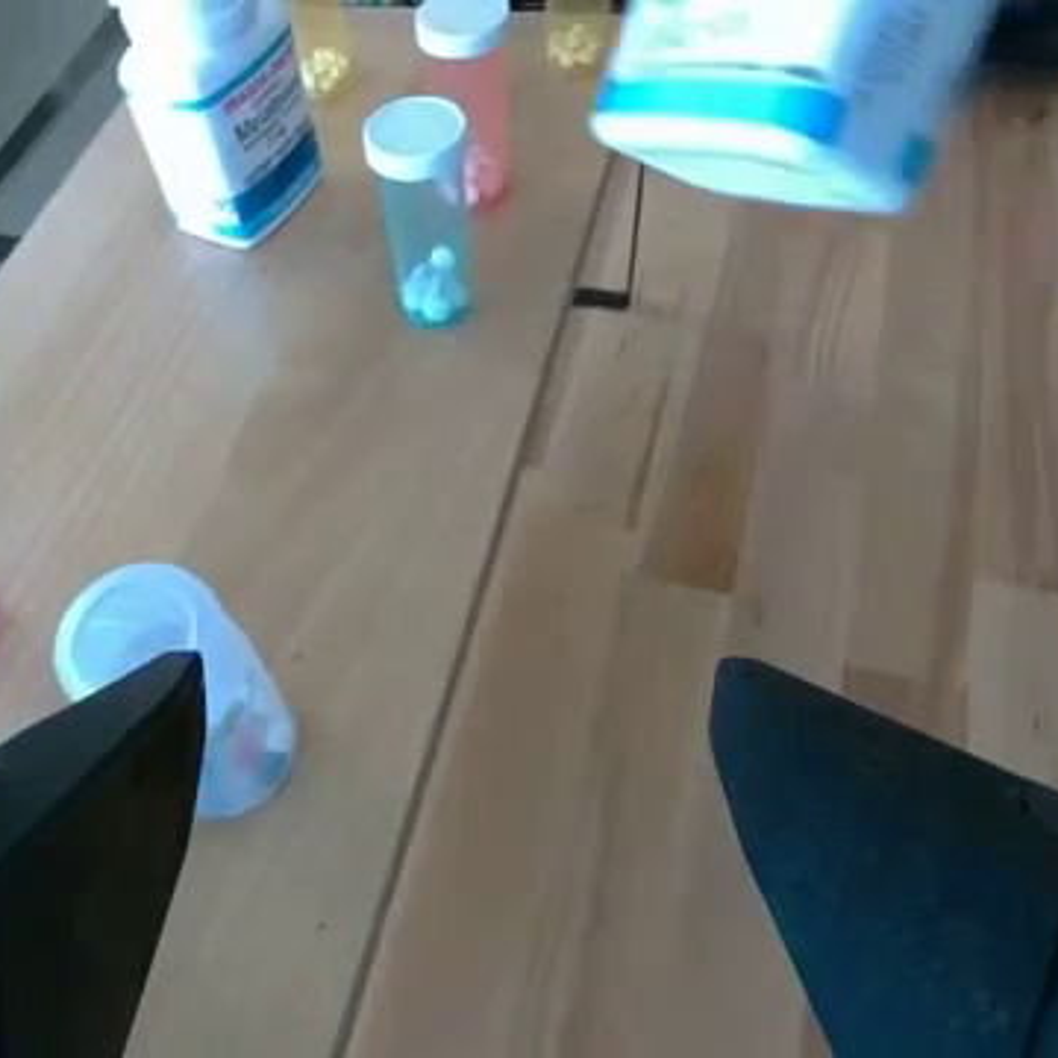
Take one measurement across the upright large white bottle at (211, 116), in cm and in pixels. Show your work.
True span: about 5.3 cm
Endpoints: (140, 133), (306, 95)
Span in pixels = sqrt((306 - 140)^2 + (133 - 95)^2) = 170 px
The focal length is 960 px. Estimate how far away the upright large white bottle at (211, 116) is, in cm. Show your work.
Distance = focal length * true span / span in pixels = 960 * 5.3 / 170 = 29.9 cm
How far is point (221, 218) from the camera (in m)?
0.306
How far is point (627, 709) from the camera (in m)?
0.368
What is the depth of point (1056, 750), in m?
0.337
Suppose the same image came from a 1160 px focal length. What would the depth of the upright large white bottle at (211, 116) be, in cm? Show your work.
Distance = focal length * true span / span in pixels = 1160 * 5.3 / 170 = 36.2 cm
